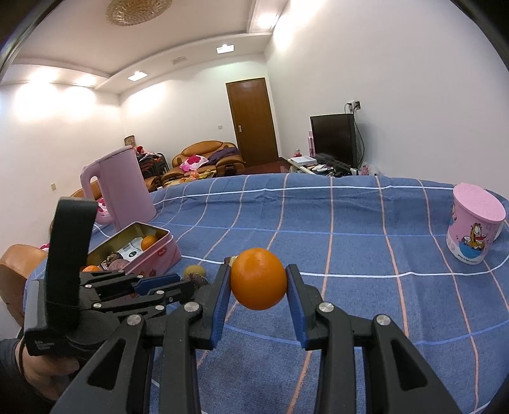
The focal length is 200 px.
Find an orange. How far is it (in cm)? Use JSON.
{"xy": [258, 279], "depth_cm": 10.4}
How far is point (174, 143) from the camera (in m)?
3.915
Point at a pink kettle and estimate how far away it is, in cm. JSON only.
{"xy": [119, 188], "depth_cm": 40.5}
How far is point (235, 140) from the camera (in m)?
4.145
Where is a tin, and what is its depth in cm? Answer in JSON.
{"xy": [159, 255], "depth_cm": 26.1}
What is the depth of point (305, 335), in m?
0.066
